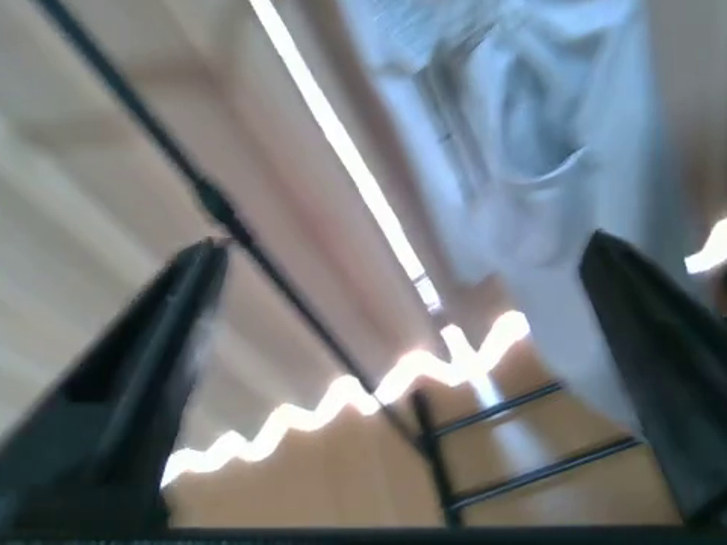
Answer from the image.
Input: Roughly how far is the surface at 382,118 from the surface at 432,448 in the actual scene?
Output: The distance is about 29 in.
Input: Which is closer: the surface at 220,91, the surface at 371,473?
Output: The surface at 220,91 is nearer.
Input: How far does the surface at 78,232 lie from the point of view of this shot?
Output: Somewhere near 32 in.
